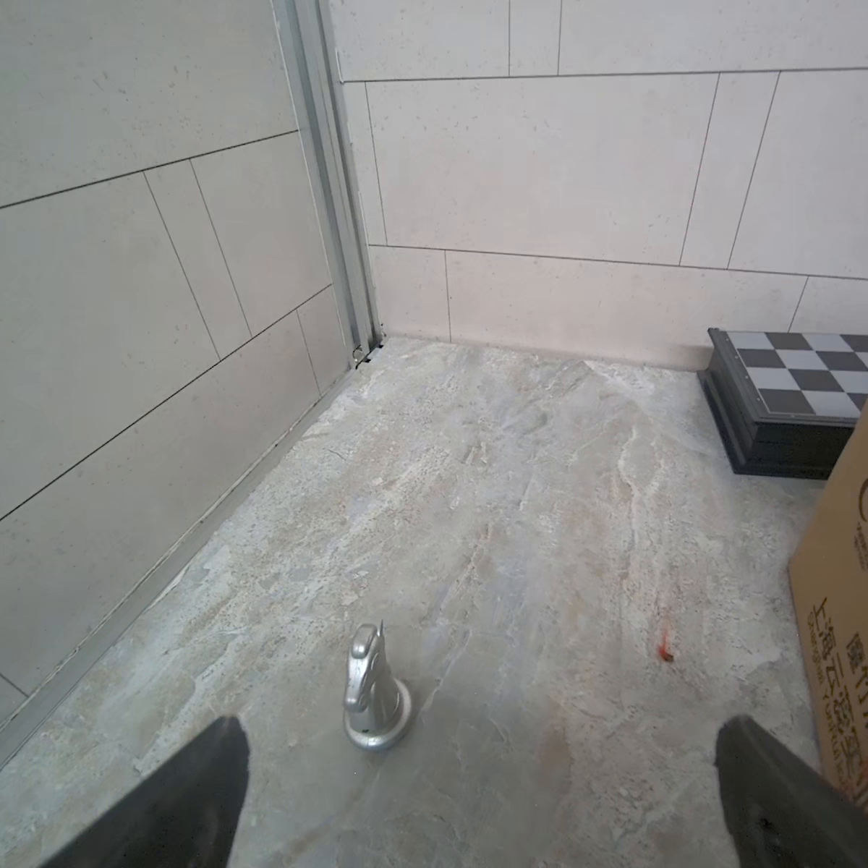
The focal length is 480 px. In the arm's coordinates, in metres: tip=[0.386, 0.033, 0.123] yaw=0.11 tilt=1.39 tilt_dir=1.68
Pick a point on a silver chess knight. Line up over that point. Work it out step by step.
Silver chess knight: at (375, 696)
Where the gripper would land: below the picture
Offset right in the picture ≈ -0.043 m
Offset up in the picture ≈ 0.057 m
Picture right, in the arm's axes = (cos(yaw), sin(yaw)) = (cos(0.11), sin(0.11)) = (0.994, 0.110)
Picture up, in the arm's axes = (-sin(yaw), cos(yaw)) = (-0.110, 0.994)
Move = offset right * picture right + offset up * picture up = -0.043 * (0.994, 0.110) + 0.057 * (-0.110, 0.994) = (-0.049, 0.052) m
New position = tip + move = (0.386, 0.033) + (-0.049, 0.052) = (0.337, 0.085) m
Length of the move = sqrt((-0.049)^2 + 0.052^2) = 0.071 m
Already lined up (within 0.02 m)? 0.071 >= 0.02, so no
